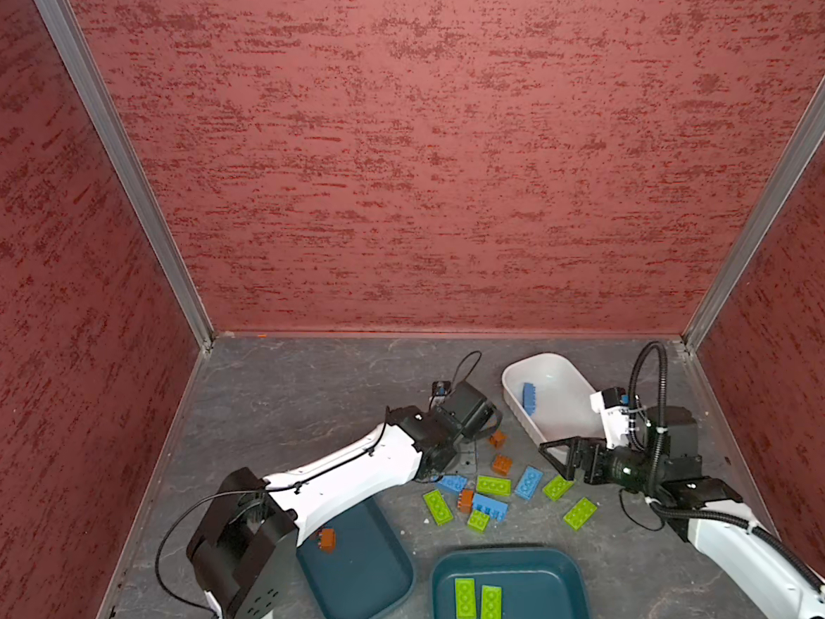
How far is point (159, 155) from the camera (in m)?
0.943
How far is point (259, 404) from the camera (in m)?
1.114
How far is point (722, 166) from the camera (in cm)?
96.1
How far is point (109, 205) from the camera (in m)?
0.910
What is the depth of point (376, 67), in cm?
81.7
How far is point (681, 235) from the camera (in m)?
1.077
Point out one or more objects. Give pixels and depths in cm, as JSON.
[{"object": "blue long brick", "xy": [528, 394], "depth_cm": 112.3}, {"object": "blue long brick", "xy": [531, 477], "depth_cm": 99.7}, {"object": "blue long brick", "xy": [493, 508], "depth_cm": 93.0}]
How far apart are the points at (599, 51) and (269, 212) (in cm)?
65.3
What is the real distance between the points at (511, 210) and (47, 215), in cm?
78.5
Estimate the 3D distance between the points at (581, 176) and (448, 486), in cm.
63.8
